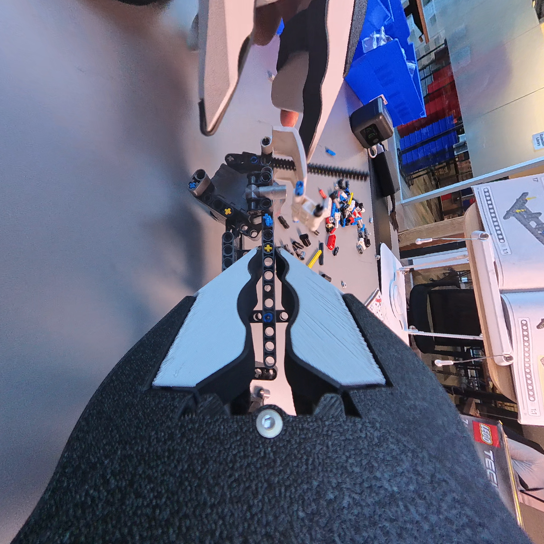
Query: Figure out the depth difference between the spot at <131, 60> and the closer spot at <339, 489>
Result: 11.9 centimetres
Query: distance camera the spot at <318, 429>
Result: 5.1 centimetres
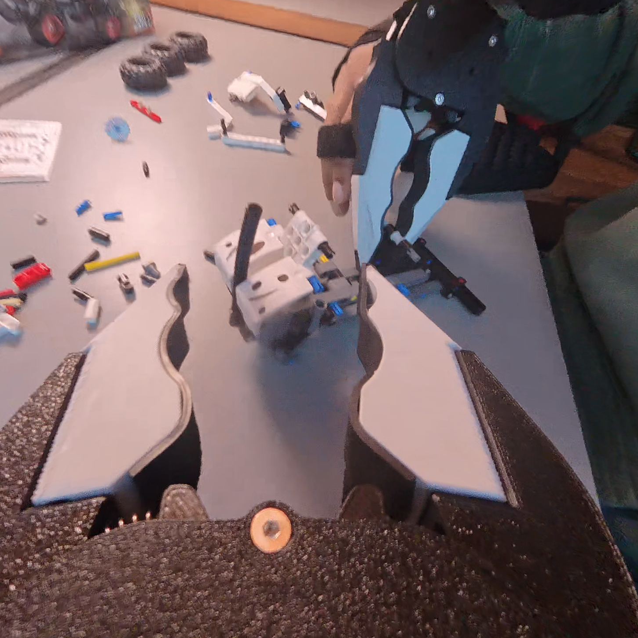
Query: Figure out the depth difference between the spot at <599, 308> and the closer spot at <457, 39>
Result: 6.9 centimetres
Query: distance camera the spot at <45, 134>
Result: 32.8 centimetres
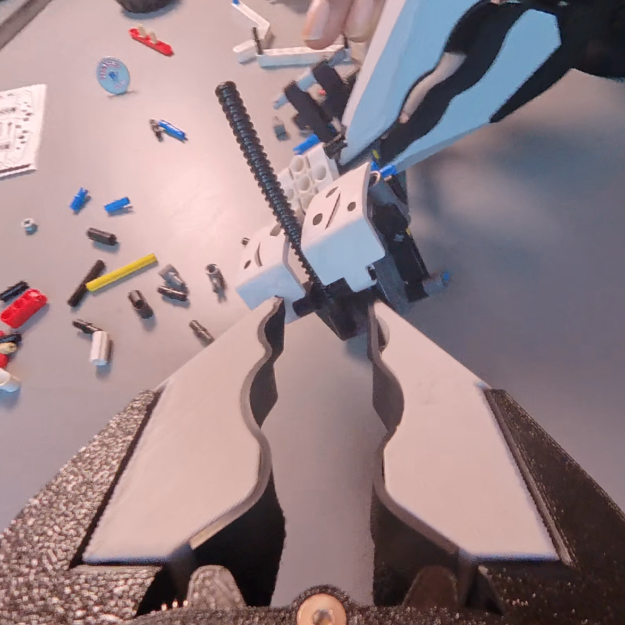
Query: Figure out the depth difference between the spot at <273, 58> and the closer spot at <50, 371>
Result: 12.0 centimetres
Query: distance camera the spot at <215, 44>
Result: 37.3 centimetres
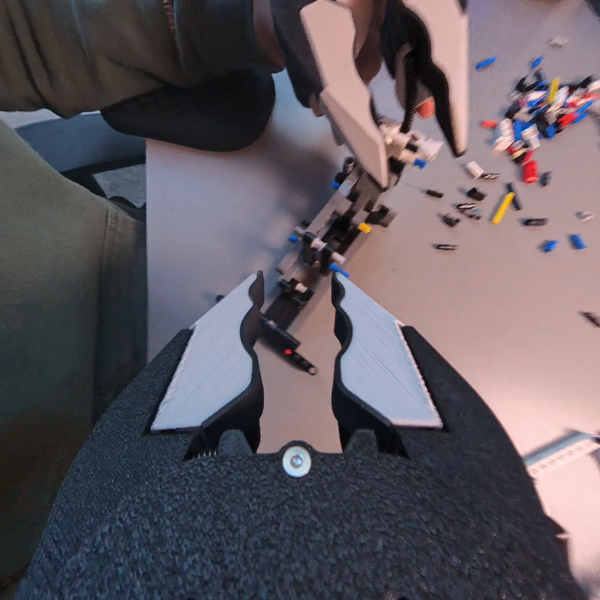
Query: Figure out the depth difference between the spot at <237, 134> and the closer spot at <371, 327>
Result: 16.2 centimetres
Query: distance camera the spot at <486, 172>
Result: 26.2 centimetres
